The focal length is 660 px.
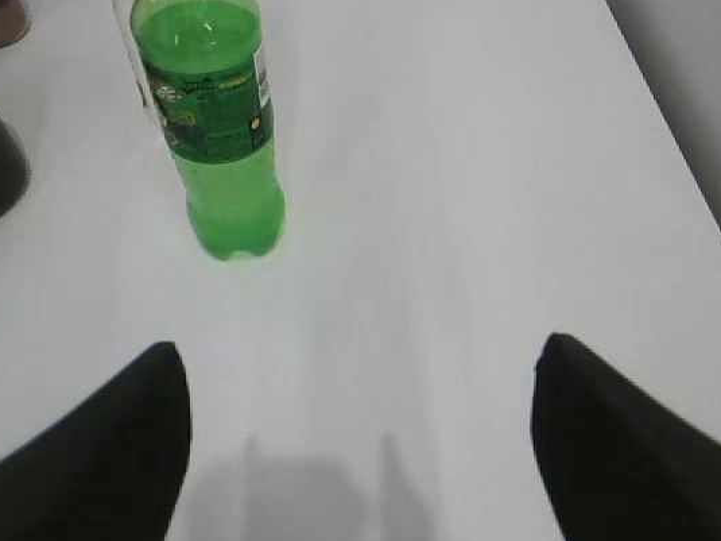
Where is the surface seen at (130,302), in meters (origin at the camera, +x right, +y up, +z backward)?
(-0.138, -0.019, -0.402)

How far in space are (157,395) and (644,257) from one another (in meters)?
0.37

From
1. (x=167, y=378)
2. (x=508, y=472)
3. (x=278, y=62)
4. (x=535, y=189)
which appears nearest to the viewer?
(x=167, y=378)

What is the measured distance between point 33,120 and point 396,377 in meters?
0.35

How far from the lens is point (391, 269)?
16.28 inches

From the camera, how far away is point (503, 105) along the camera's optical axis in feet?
1.65

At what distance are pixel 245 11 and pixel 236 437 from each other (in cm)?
21.0

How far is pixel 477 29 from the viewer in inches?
22.27

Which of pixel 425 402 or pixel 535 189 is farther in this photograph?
pixel 535 189

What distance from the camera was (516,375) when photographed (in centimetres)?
36.5

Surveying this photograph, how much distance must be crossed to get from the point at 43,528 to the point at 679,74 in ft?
1.92

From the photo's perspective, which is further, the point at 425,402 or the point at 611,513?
the point at 425,402

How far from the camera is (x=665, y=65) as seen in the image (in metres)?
0.56

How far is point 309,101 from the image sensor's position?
1.691 feet

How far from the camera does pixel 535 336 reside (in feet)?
1.25

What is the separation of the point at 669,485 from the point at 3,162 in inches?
17.20

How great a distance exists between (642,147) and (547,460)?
41.0 centimetres

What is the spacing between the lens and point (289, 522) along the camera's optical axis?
324 mm

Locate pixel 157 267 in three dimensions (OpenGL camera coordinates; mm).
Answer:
(-128, 2, -418)

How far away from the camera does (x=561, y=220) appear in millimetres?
431

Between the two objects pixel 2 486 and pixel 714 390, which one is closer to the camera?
pixel 2 486

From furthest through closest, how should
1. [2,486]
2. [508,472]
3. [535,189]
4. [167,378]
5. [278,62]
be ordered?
[278,62], [535,189], [508,472], [167,378], [2,486]

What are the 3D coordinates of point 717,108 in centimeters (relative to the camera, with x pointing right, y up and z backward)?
(26.6, 12.1, -48.9)
